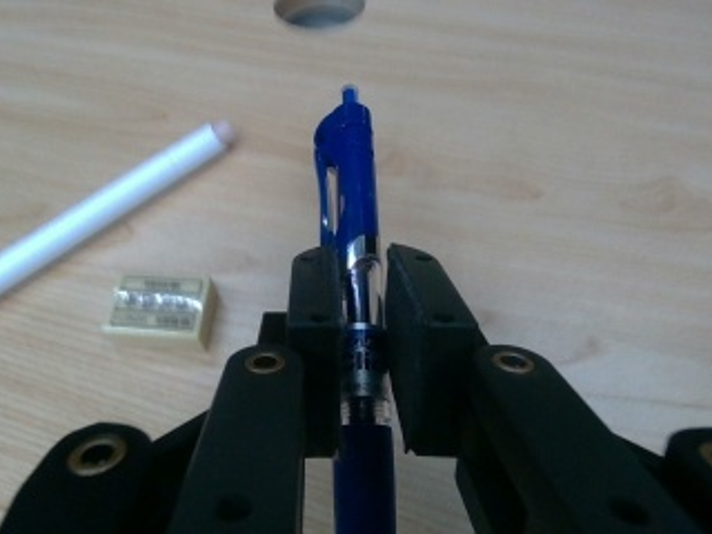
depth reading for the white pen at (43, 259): 164 mm
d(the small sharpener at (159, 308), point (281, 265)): 45 mm
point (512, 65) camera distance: 232 mm
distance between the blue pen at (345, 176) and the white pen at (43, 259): 121 mm
